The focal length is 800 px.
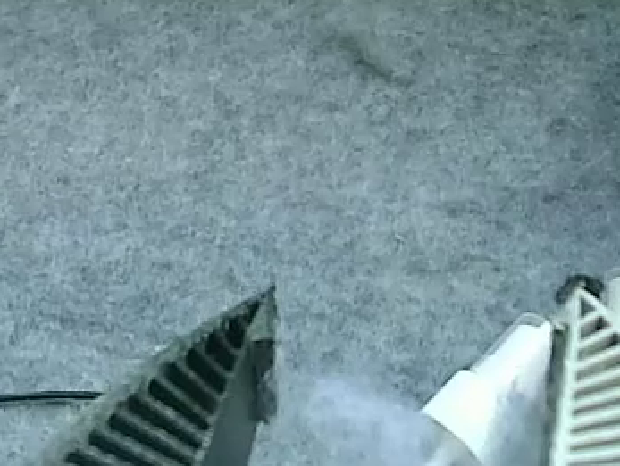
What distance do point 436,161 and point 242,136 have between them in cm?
6.5

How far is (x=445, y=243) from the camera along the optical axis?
9.56 inches

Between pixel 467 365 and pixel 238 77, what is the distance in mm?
125

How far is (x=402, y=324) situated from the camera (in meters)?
0.234

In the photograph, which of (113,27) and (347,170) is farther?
(113,27)

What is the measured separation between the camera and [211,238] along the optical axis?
0.253m

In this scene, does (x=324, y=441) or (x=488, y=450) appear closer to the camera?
(x=488, y=450)

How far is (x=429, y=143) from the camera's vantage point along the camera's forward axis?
0.258 metres

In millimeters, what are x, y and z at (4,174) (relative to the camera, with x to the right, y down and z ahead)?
(-104, -20, 272)

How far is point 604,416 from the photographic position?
0.101 m

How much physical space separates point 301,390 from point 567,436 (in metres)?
0.137

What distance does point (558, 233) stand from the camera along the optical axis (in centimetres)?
24.0

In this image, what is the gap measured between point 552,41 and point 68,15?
0.176 m

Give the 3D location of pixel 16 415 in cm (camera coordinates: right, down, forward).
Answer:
(-8.5, 5.3, 23.6)

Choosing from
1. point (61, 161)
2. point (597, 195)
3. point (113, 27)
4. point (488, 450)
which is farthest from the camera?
point (113, 27)

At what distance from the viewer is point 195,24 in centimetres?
29.1

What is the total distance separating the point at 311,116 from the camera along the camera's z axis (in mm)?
268

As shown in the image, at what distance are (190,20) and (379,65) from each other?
0.241 ft

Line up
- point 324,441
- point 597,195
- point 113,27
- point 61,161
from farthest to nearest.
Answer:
1. point 113,27
2. point 61,161
3. point 597,195
4. point 324,441

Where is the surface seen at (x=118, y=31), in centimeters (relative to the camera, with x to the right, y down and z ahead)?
(-7.1, -7.5, 29.4)

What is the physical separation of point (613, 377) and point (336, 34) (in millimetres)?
198

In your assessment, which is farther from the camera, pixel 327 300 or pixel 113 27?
pixel 113 27

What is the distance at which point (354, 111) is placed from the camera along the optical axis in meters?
0.267
